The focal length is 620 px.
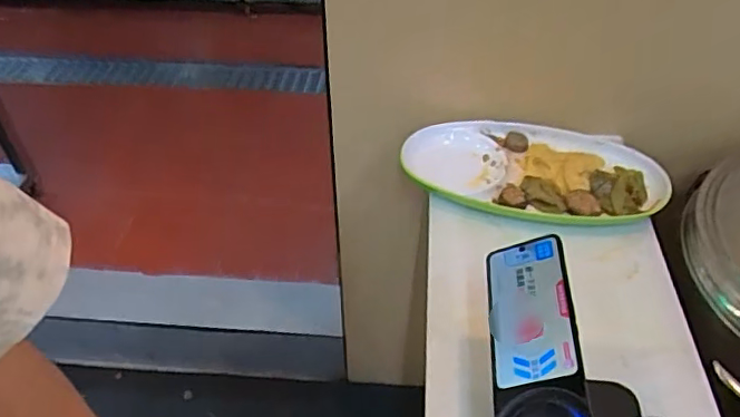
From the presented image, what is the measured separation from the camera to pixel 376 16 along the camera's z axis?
38.10 inches

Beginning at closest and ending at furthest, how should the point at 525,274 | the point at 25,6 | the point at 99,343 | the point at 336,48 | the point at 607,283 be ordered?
the point at 525,274 → the point at 607,283 → the point at 336,48 → the point at 99,343 → the point at 25,6

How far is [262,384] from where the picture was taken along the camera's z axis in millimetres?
1487

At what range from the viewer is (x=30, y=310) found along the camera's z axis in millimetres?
320

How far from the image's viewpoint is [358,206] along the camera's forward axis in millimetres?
1172

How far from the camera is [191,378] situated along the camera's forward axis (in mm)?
1467

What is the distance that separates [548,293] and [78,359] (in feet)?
3.888

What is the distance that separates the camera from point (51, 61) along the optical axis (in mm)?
2116

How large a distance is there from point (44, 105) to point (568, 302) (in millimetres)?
1739

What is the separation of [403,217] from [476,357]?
0.516 meters

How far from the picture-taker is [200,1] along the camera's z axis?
2.338 metres

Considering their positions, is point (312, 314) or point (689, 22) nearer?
point (689, 22)

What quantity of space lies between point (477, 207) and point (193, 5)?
188.6cm

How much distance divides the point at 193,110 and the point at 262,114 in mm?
217

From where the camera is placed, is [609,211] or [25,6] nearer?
[609,211]

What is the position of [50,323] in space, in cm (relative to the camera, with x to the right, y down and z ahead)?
(-68.1, 24.6, 132.0)

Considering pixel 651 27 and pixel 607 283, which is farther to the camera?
pixel 651 27

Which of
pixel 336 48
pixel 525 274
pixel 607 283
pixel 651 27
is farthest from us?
pixel 336 48

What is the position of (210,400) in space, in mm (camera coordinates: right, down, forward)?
(-384, 462, 1486)

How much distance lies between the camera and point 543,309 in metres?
0.544

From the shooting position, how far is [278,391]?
149.0 cm

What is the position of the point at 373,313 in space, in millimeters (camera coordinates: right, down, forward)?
(8, 226, 1325)

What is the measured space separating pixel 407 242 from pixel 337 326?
0.293 m
